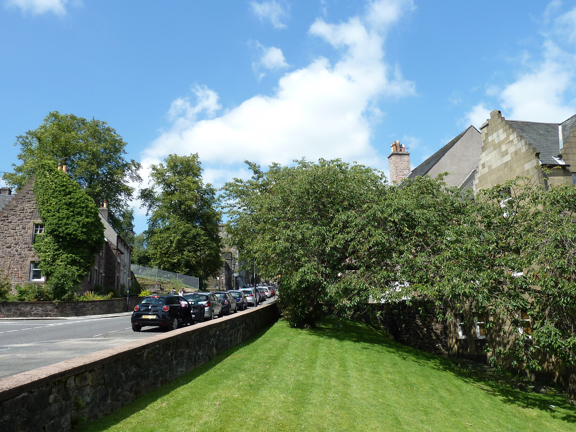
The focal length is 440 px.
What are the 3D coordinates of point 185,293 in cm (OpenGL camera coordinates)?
(-835, -632, -3609)

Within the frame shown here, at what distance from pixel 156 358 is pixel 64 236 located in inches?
1119

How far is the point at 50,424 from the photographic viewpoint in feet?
18.5

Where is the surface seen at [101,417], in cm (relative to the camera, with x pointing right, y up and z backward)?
(-283, -306, -667)

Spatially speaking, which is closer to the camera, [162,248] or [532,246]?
[532,246]

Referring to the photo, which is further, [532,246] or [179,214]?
[179,214]

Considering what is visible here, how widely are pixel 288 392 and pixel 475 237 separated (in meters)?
8.53

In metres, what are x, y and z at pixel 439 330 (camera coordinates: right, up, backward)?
(8.56, -6.45, -24.80)

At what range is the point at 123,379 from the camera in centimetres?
740

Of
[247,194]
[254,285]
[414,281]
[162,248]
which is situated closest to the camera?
[414,281]

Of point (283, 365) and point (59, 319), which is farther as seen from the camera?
point (59, 319)

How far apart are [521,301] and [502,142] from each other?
33.4ft

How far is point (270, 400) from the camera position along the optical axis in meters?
8.88

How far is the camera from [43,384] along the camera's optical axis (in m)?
5.54

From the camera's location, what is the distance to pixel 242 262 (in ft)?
115

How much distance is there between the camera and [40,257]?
32833 millimetres

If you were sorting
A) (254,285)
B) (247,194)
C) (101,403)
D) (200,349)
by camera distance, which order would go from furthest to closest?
(254,285) → (247,194) → (200,349) → (101,403)

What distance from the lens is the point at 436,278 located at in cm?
1469

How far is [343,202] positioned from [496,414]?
9.36 m

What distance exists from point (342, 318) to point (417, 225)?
1133 cm

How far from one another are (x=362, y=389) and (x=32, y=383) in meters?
8.52

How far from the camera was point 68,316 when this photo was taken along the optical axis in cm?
2984

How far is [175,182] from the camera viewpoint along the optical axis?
5230cm
